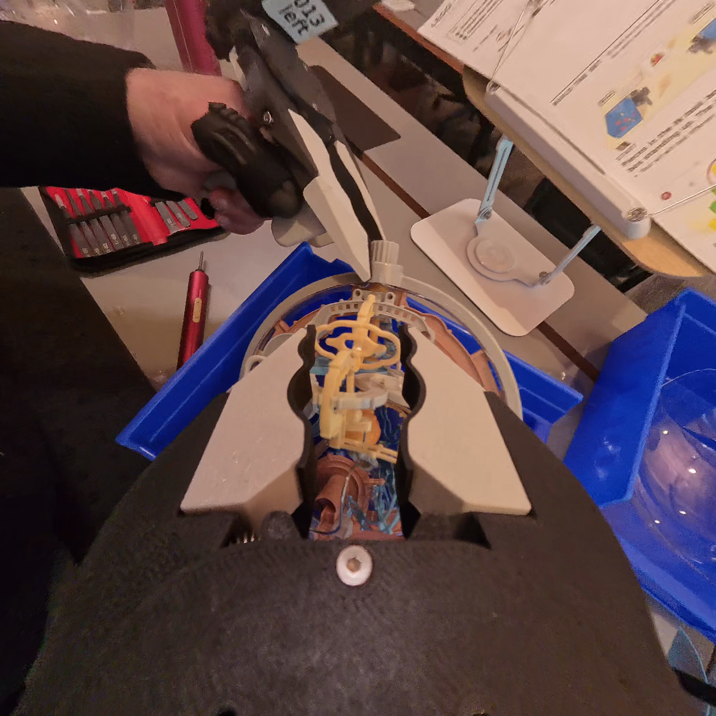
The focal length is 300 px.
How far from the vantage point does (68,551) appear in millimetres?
227

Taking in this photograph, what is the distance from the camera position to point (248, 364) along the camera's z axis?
216 millimetres

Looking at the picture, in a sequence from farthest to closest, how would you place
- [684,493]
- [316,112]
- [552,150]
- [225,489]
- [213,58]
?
[213,58] → [684,493] → [552,150] → [316,112] → [225,489]

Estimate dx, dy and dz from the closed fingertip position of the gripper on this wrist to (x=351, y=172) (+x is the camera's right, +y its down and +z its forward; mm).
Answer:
(-5, -118, 62)

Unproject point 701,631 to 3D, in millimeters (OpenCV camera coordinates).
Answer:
(290, 231, 254)

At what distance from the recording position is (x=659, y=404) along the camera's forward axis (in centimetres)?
33.4

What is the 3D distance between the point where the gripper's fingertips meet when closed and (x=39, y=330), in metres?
0.332

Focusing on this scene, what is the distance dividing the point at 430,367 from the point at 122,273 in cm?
39.9

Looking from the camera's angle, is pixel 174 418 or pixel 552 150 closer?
pixel 174 418

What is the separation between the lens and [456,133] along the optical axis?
235.9 centimetres

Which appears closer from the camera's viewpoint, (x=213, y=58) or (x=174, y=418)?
(x=174, y=418)

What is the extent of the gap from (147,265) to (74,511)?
0.861ft

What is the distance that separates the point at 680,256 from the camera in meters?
0.248

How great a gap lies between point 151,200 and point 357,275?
0.356 metres

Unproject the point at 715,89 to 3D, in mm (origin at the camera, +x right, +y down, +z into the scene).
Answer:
(276, -207, 232)

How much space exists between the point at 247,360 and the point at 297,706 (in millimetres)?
201

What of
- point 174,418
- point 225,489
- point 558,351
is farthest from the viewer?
point 558,351

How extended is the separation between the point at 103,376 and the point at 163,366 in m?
0.048

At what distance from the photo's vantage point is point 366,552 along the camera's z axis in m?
0.052

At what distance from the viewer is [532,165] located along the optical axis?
2377mm

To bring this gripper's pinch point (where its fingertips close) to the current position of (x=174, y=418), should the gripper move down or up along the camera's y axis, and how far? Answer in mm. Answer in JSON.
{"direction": "down", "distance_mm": 60}

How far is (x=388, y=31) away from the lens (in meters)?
1.657

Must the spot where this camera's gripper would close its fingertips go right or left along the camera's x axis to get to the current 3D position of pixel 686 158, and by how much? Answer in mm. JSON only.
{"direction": "right", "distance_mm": 262}

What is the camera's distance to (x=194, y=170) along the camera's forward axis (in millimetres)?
201

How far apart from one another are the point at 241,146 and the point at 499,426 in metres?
0.199

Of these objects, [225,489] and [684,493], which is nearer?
[225,489]

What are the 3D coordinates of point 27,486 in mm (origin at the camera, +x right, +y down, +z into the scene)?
(-241, 94, 219)
